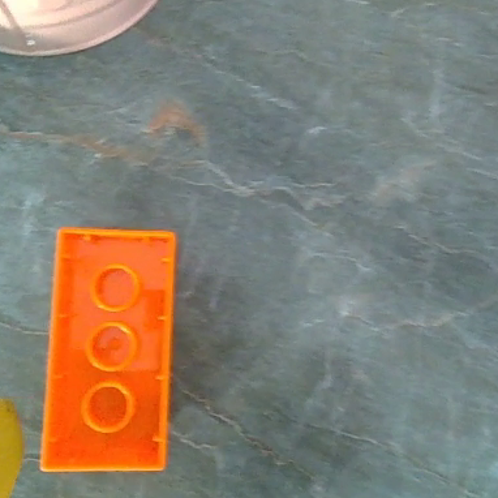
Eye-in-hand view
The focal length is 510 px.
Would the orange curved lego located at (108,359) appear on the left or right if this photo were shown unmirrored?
left
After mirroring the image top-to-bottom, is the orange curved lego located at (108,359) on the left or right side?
left
